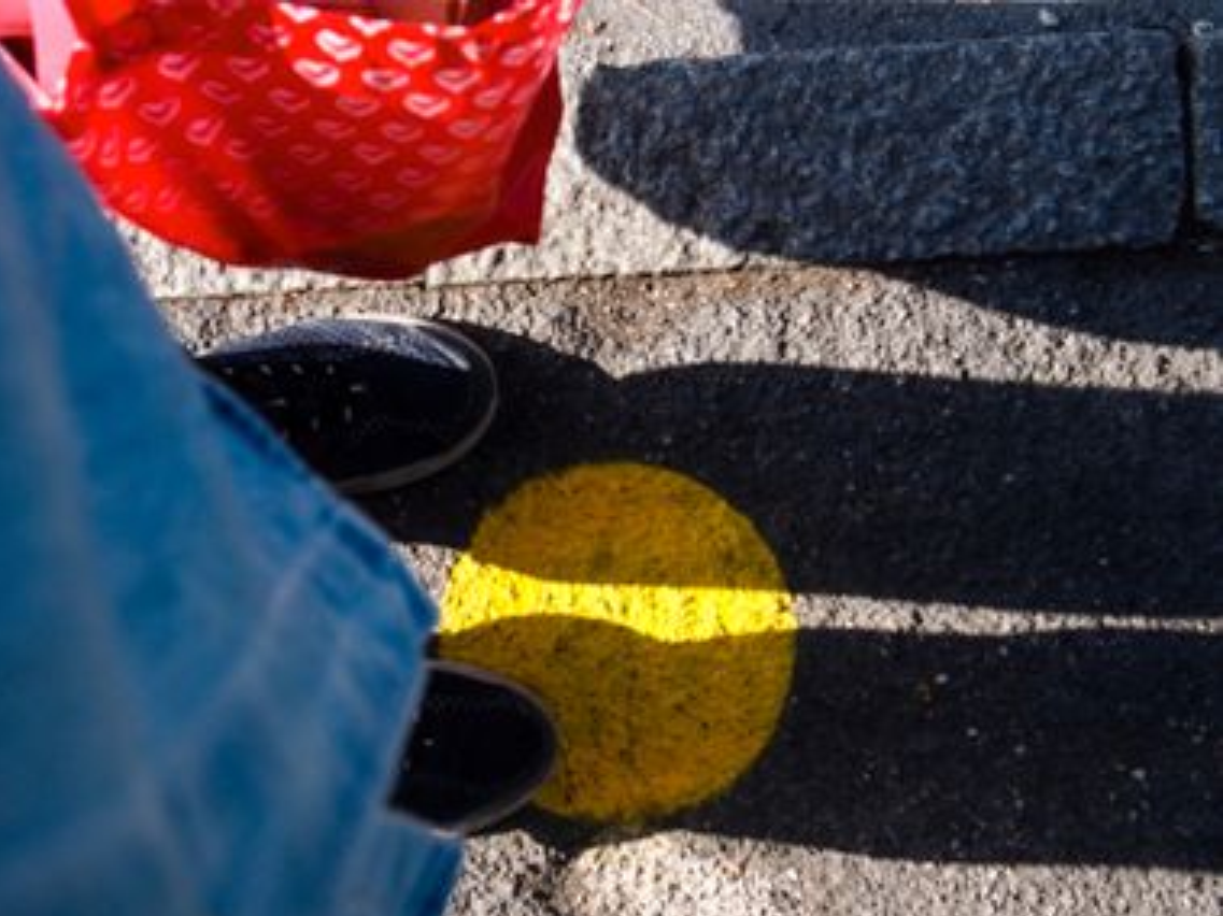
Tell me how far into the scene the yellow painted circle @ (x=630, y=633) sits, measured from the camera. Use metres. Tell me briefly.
Looking through the camera, the yellow painted circle @ (x=630, y=633) is about 1.259 m away.

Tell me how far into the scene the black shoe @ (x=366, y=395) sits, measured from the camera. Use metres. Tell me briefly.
Looking through the camera, the black shoe @ (x=366, y=395) is about 1.283 m away.

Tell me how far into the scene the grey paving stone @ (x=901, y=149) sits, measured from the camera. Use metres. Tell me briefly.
Looking through the camera, the grey paving stone @ (x=901, y=149) is about 1.271 m away.

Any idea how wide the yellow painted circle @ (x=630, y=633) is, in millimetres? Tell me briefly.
The yellow painted circle @ (x=630, y=633) is roughly 188 mm across.

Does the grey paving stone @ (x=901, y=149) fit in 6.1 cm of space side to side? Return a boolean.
false

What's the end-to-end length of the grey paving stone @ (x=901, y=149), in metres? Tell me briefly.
Taking its longest dimension, the grey paving stone @ (x=901, y=149) measures about 0.316 m.

